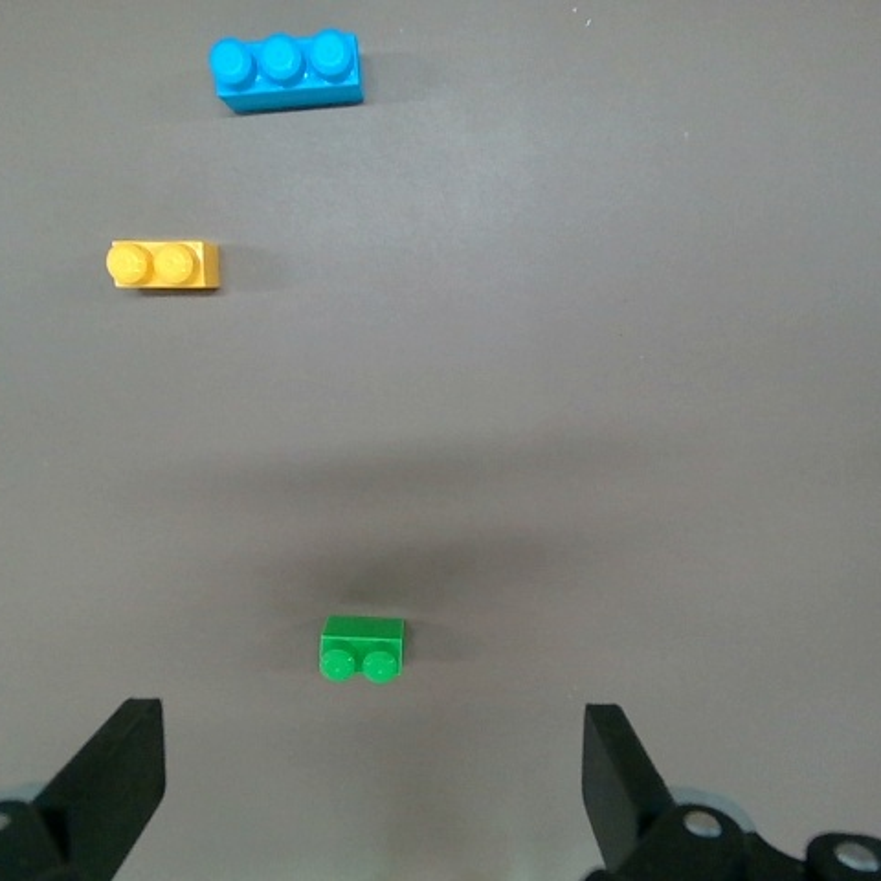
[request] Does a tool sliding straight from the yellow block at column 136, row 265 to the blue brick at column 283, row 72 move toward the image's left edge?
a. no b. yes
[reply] a
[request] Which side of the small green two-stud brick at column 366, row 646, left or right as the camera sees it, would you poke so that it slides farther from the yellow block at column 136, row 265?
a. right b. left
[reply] b
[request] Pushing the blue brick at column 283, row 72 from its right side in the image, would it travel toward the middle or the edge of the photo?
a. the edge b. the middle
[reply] a
